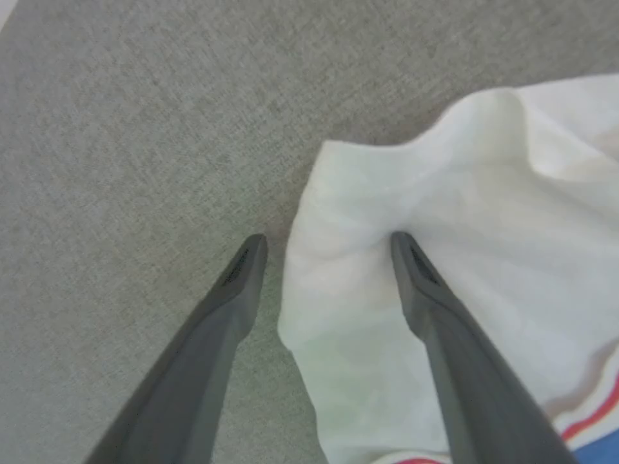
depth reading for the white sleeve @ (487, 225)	0.089 metres
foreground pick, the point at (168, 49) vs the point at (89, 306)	the point at (168, 49)
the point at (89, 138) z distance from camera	0.112 metres
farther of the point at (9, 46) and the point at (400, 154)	the point at (9, 46)
